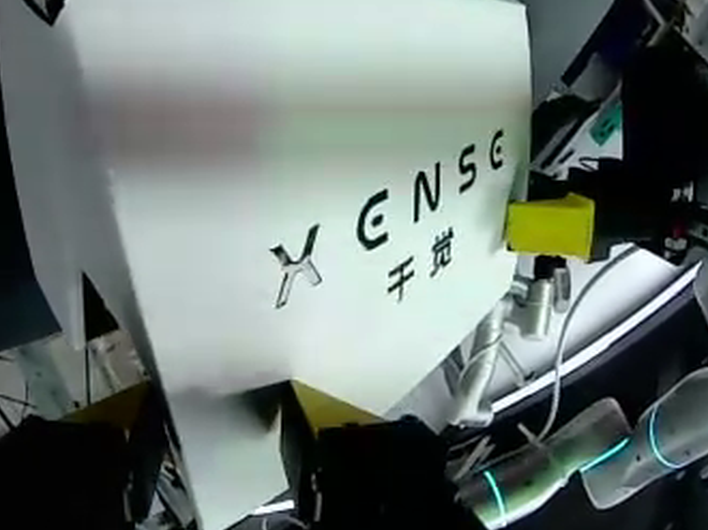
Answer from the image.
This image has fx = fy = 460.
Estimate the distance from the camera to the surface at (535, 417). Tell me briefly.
511.6 centimetres or so.
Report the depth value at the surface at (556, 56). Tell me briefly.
Somewhere near 46.6 centimetres.
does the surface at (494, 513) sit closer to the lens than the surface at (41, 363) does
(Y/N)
Y.
